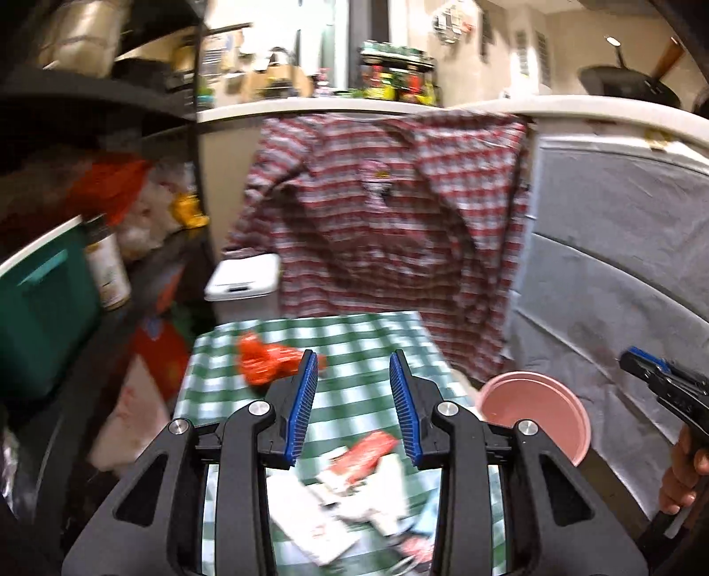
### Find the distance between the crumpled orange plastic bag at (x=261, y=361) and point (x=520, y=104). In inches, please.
Between the crumpled orange plastic bag at (x=261, y=361) and point (x=520, y=104), the distance is 29.6 in.

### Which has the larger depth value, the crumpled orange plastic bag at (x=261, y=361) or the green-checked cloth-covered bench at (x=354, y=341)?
Given the crumpled orange plastic bag at (x=261, y=361) and the green-checked cloth-covered bench at (x=354, y=341), the farther one from the lens is the green-checked cloth-covered bench.

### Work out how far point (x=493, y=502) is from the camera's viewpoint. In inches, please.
The camera sees point (x=493, y=502) at a depth of 8.8 in.

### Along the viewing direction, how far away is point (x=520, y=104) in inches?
In this image, the depth of point (x=520, y=104) is roughly 17.1 in.

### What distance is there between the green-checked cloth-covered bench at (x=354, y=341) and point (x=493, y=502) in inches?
The distance from the green-checked cloth-covered bench at (x=354, y=341) to point (x=493, y=502) is 14.9 in.

